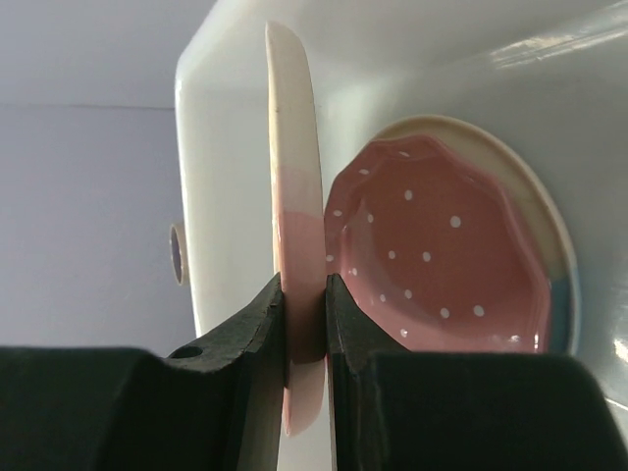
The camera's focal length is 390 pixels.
Tell me how far into the scene the surface at (509, 214) sits, measured from the camera. Answer in a sentence.
=> From the lens, the surface at (509, 214) is about 0.176 meters away.
What's the camera depth reading for the surface at (331, 152)? Answer in a sentence.
=> The surface at (331, 152) appears at a camera distance of 0.364 meters.
In this picture, how far from the camera is the surface at (73, 21)? Tell me briefly.
=> The surface at (73, 21) is at a depth of 0.392 meters.
From this vantage point, how far off is the surface at (576, 320)? Tell me briefly.
=> The surface at (576, 320) sits 0.173 meters from the camera.
depth from camera for the surface at (449, 346)
Answer in a sentence.
=> The surface at (449, 346) appears at a camera distance of 0.230 meters.
Estimate, in the real 3D scene, the distance from the surface at (73, 21) to the surface at (449, 346). Answer in a sentence.
=> A straight line from the surface at (73, 21) to the surface at (449, 346) would be 0.468 meters long.
For this image, determine the depth of the surface at (480, 72). Answer in a sentence.
=> The photo places the surface at (480, 72) at a depth of 0.215 meters.
In this picture, how far from the camera is the surface at (202, 300)? Answer in a sentence.
=> Seen from the camera, the surface at (202, 300) lies at a depth of 0.379 meters.
